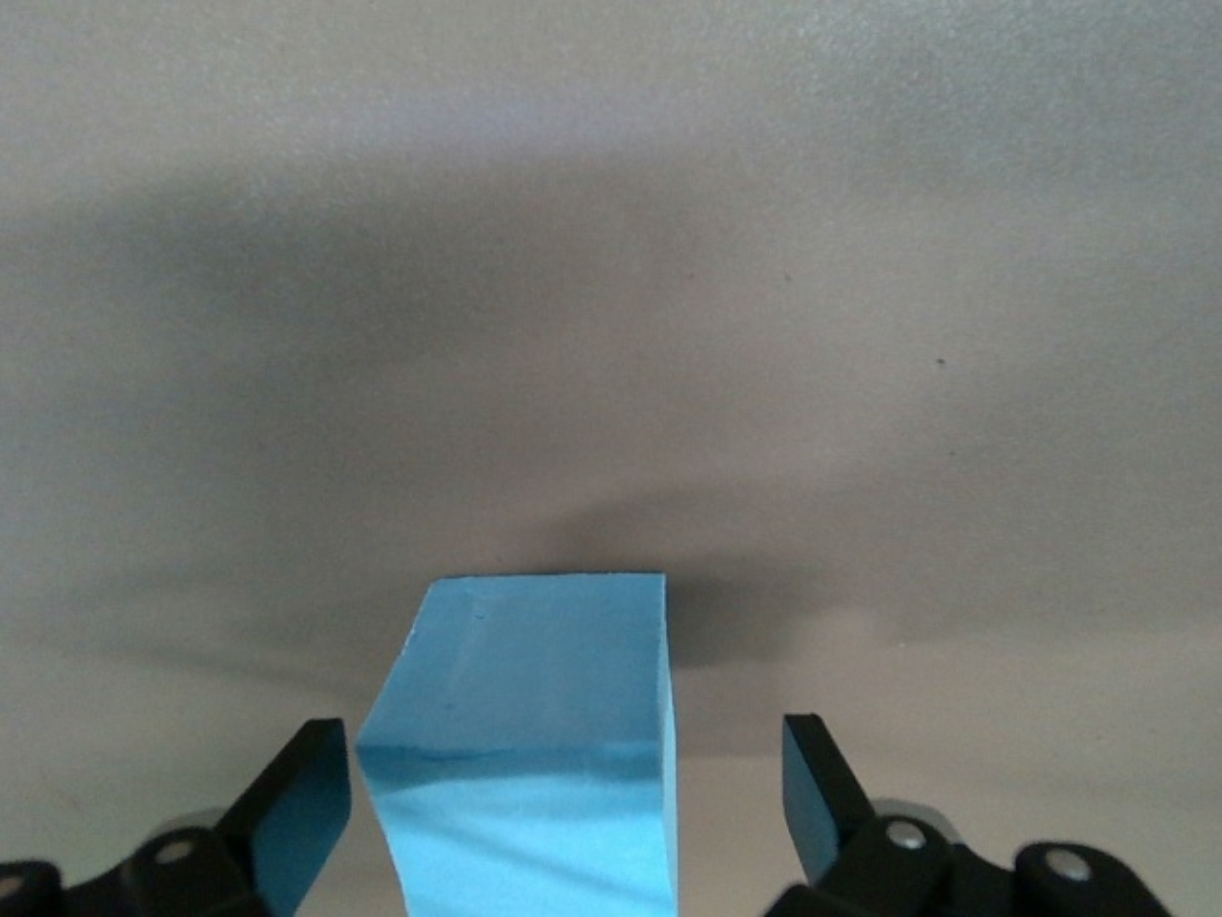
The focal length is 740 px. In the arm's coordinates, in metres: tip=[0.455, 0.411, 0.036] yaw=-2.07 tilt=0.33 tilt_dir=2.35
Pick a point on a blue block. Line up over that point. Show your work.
Blue block: pixel (516, 746)
Where the gripper would land: (567, 730)
Offset right in the picture ≈ -0.003 m
Offset up in the picture ≈ 0.025 m (measured in the arm's xy plane; from this camera angle, the point appears below the landing spot)
Picture right, in the arm's axes = (cos(yaw), sin(yaw)) = (cos(-2.07), sin(-2.07)) = (-0.479, -0.878)
Picture up, in the arm's axes = (-sin(yaw), cos(yaw)) = (0.878, -0.479)
Move = offset right × picture right + offset up × picture up = -0.003 × (-0.479, -0.878) + 0.025 × (0.878, -0.479) = (0.023, -0.009) m
Goal = tip + move = (0.455, 0.411) + (0.023, -0.009) = (0.478, 0.402) m
Length of the move = √(0.023² + (-0.009)²) = 0.025 m
Lined up before the move (within 0.02 m)? 0.025 ≥ 0.02, so no
